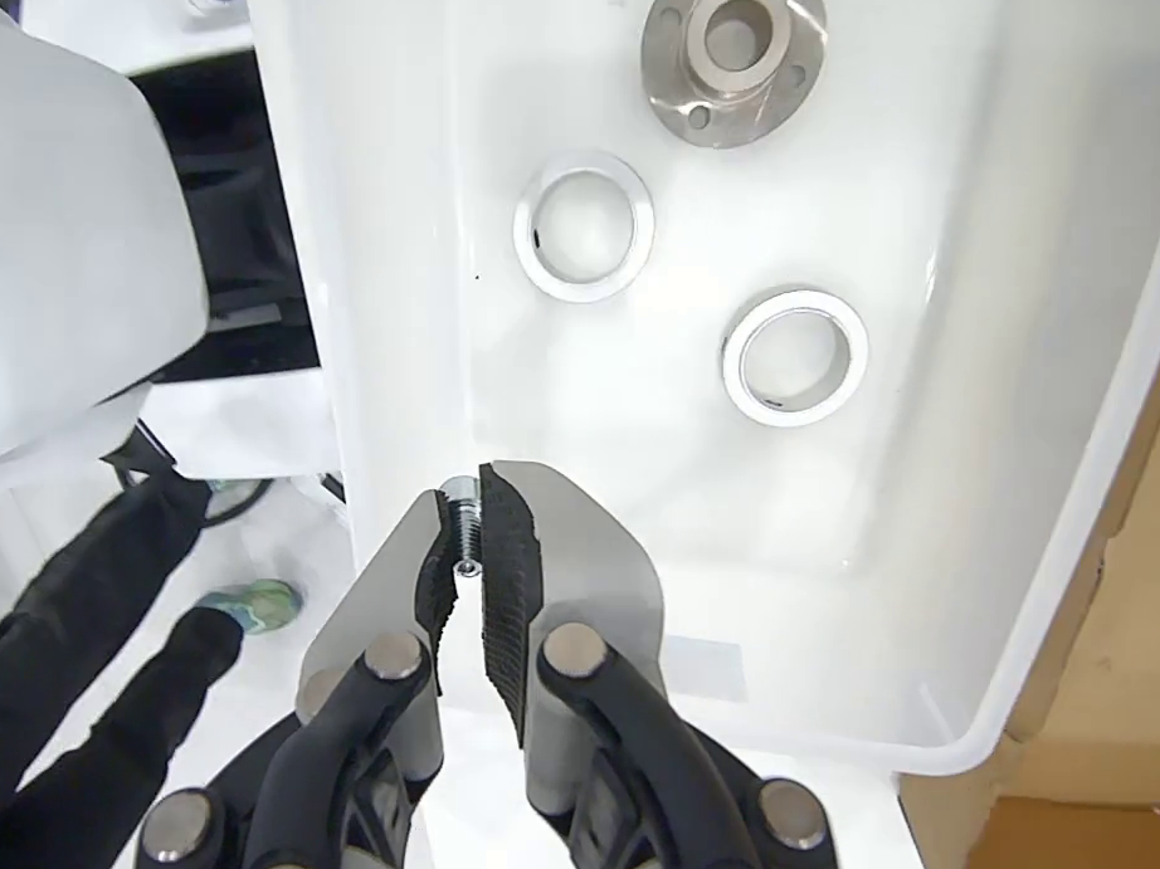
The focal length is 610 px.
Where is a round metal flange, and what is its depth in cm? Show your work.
Pixel: (786, 78)
Edges: (641, 45), (824, 45)
Size in pixels = 824 - 641 = 183 px
Physical size: about 5.5 cm
Depth = focal length * physical size / size in pixels = 610 * 5.5 / 183 = 18.3 cm
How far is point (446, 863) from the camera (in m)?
0.414
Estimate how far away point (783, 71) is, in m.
0.174
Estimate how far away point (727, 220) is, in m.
0.208
